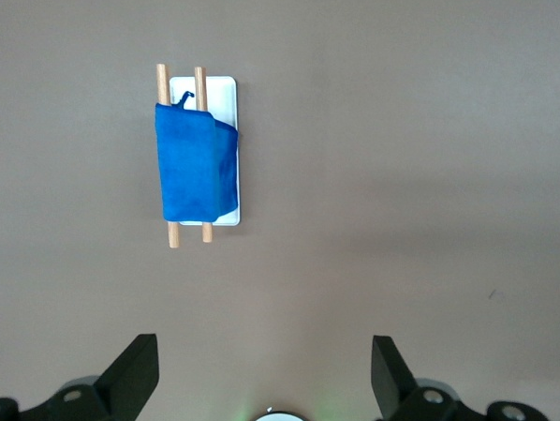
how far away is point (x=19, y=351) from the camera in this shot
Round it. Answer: 71 cm.
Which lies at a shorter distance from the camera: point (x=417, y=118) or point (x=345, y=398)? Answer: Point (x=417, y=118).
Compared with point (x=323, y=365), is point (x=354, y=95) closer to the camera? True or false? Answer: True.
